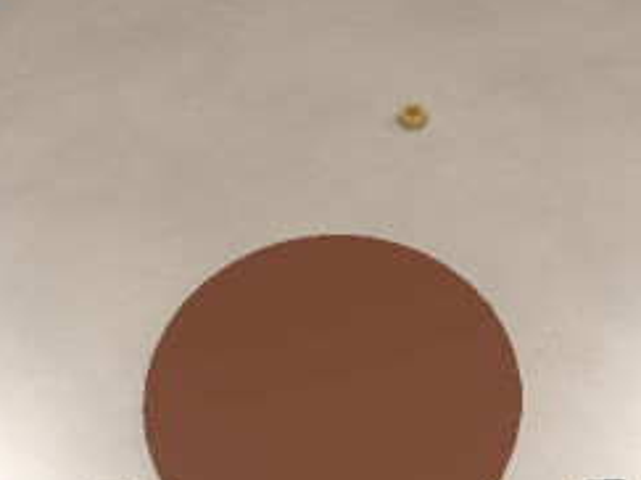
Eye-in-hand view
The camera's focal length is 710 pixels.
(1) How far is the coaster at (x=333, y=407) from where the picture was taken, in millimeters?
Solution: 181 millimeters.
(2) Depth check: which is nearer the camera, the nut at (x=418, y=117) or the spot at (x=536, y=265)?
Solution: The spot at (x=536, y=265).
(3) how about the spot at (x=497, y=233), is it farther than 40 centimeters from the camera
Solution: No.
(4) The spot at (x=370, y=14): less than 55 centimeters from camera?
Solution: Yes.
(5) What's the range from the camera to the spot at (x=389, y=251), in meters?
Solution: 0.212 meters.
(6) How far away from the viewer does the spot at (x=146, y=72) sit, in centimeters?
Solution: 28.6 centimeters.
